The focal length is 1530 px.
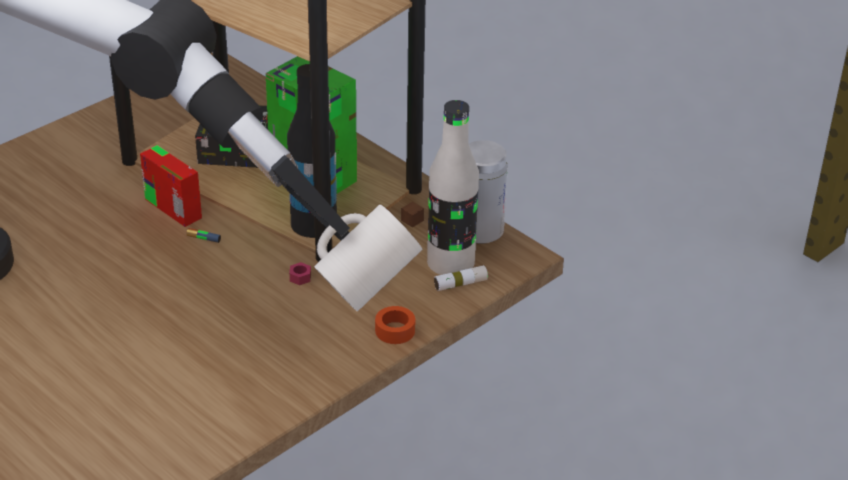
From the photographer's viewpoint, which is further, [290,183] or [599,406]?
[599,406]

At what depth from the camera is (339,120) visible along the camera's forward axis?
197.2 cm

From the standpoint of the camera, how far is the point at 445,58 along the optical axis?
4.015m

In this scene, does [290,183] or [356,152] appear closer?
[290,183]

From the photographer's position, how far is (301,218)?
1.945 meters

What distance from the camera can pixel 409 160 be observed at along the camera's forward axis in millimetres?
2017

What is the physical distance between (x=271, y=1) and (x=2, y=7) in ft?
1.191

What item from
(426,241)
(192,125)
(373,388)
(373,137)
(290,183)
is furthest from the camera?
(373,137)

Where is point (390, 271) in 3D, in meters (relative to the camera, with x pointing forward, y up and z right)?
(1.612, -0.033, -0.035)

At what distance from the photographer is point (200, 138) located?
2059 mm

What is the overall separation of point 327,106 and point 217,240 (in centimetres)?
26.9

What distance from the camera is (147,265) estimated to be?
191.8 centimetres

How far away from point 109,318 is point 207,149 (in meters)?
0.328

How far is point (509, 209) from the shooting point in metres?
3.492

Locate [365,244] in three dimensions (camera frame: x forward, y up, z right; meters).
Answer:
(1.601, -0.005, -0.061)

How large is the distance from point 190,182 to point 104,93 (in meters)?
1.987

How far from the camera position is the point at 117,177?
206.7 centimetres
